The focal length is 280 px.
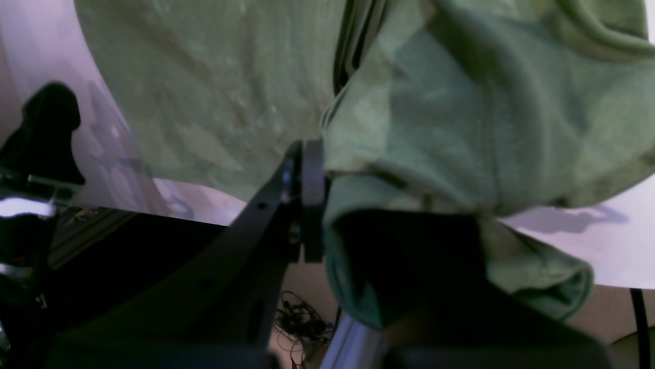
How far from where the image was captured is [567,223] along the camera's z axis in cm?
15.4

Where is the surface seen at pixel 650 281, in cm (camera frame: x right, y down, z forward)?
(17.7, 5.3, 15.0)

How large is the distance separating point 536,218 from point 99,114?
1.367 feet

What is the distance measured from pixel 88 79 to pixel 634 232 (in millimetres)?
446

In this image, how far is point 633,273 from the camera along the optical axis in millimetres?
152

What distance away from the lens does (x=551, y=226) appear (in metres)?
0.16

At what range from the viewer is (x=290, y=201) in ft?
0.29

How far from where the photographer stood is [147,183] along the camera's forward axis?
34.4cm

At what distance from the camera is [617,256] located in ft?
0.49

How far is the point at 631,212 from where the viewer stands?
13.6 centimetres

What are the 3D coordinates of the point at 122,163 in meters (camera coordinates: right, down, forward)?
(-0.254, -0.027, 0.345)

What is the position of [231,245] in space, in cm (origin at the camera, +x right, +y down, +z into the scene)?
(-2.4, 1.5, 6.9)

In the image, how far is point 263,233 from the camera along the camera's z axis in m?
0.07

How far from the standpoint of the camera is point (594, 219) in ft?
0.48
